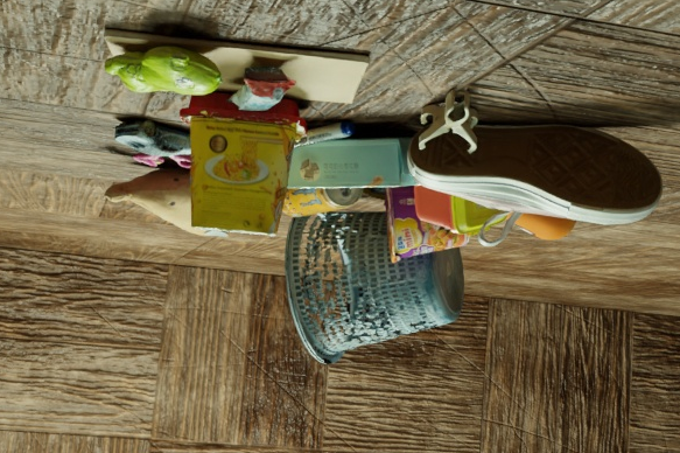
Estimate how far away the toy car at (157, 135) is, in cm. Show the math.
Edges: (114, 130), (190, 145)
Physical span ~ 8.6 cm
Span in pixels = sqrt((190 - 114)**2 + (145 - 130)**2) = 77 px
Focal length ~ 1070 px
Depth = focal length * physical span / span in pixels = 1070 * 8.6 / 77 = 119.5 cm
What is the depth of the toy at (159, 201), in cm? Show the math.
Edges: (111, 185), (226, 234)
Physical span ~ 16.8 cm
Span in pixels = sqrt((226 - 111)**2 + (234 - 185)**2) = 125 px
Depth = focal length * physical span / span in pixels = 1070 * 16.8 / 125 = 143.8 cm
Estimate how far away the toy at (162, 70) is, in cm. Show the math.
Edges: (104, 67), (220, 73)
Physical span ~ 9.2 cm
Span in pixels = sqrt((220 - 104)**2 + (73 - 67)**2) = 116 px
Depth = focal length * physical span / span in pixels = 1070 * 9.2 / 116 = 84.9 cm
